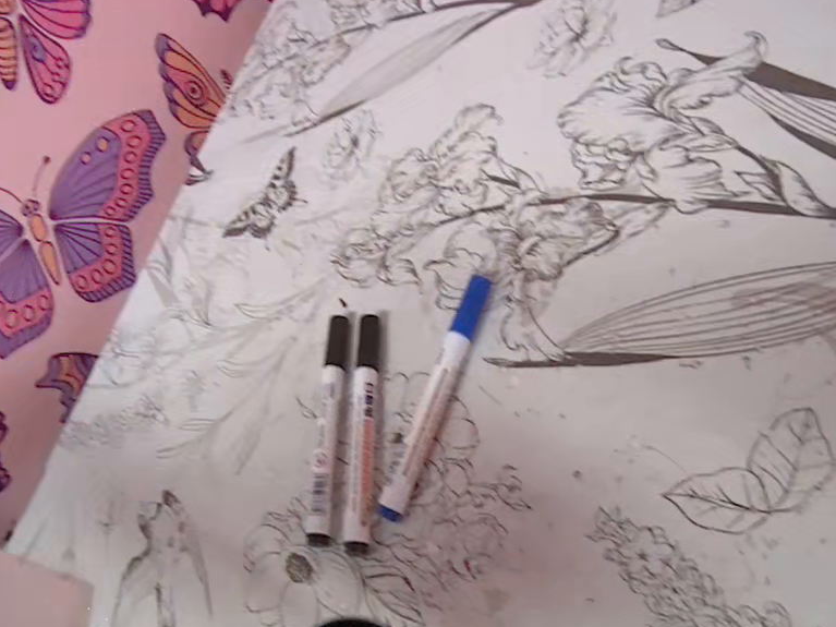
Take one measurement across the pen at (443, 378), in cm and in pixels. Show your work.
Actual size ≈ 13.7 cm
Opposite edges: (387, 519), (485, 277)
Size in pixels = sqrt((485 - 387)^2 + (519 - 277)^2) = 261 px
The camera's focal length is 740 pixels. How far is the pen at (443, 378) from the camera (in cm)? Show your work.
Depth = focal length * actual size / size in pixels = 740 * 13.7 / 261 = 38.8 cm
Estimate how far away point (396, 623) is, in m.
0.38
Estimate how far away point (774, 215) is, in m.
0.34
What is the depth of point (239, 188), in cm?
63.0
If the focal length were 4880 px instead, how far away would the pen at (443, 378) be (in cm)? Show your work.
Depth = focal length * actual size / size in pixels = 4880 * 13.7 / 261 = 256.2 cm
